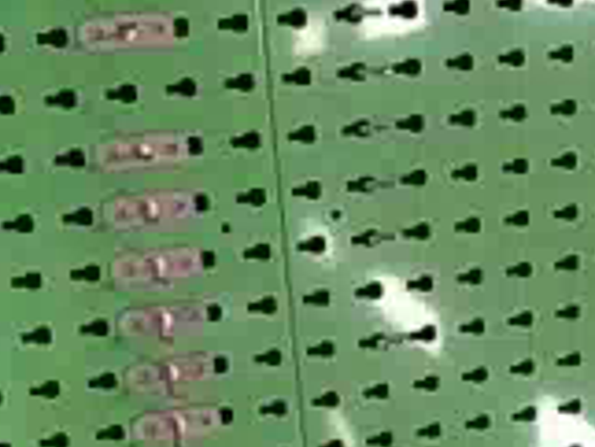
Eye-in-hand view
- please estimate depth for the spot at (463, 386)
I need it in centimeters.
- About 76.5 centimeters.
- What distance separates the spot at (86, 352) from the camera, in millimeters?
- That's 695 millimeters.
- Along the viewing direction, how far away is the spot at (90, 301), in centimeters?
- The camera is 68.8 centimeters from the spot at (90, 301).
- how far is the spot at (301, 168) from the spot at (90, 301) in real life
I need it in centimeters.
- My estimate is 21.6 centimeters.
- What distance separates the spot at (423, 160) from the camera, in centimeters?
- Somewhere near 72.0 centimeters.
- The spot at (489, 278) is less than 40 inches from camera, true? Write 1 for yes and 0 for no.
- 1
